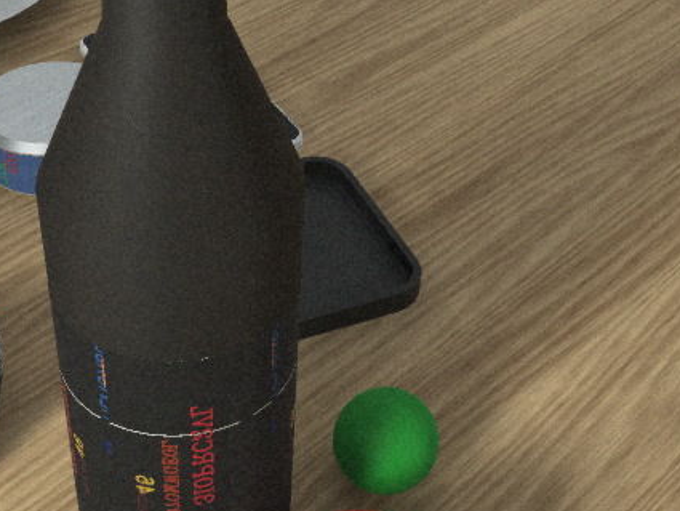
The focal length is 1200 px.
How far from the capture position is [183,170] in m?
0.304

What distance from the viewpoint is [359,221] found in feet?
2.026

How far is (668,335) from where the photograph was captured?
0.572 m

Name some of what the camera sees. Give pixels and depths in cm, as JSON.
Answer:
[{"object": "ball", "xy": [386, 441], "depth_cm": 46.4}, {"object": "bottle", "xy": [172, 236], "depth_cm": 30.9}]

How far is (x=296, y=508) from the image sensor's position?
1.588 feet

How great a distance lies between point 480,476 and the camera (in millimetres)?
502

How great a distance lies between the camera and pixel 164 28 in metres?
0.290

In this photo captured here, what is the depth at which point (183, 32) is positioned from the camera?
29.3 cm

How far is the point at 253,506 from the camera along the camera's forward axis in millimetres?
394
